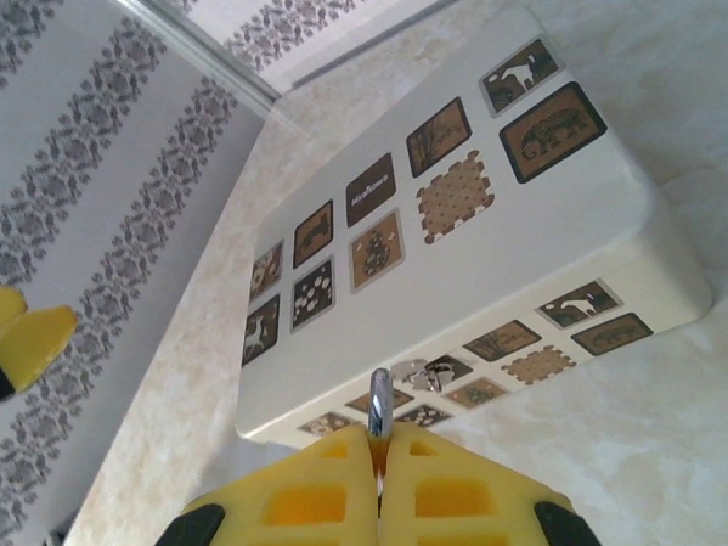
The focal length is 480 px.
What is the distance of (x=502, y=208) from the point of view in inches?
7.92

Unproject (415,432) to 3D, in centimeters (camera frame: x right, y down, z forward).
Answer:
(0.9, 2.9, 8.6)

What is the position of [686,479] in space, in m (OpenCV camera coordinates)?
(0.128, 0.082, 0.186)

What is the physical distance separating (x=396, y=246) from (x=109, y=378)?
0.620 m

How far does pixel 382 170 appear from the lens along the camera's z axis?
0.929ft

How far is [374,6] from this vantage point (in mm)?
593

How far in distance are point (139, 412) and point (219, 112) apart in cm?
49.0

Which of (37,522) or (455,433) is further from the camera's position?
(37,522)

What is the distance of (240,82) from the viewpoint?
2.619ft

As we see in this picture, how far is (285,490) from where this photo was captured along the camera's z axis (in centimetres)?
7.1

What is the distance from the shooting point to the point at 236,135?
2.699 feet

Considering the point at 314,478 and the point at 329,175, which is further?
the point at 329,175

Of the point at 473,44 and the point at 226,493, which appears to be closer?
the point at 226,493

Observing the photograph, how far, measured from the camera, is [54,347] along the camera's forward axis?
343 millimetres

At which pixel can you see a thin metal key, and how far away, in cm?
(378,403), 8.8 cm

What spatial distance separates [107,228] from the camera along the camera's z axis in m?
0.698

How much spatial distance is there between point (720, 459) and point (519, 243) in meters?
0.113

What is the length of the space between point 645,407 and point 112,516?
0.564 m
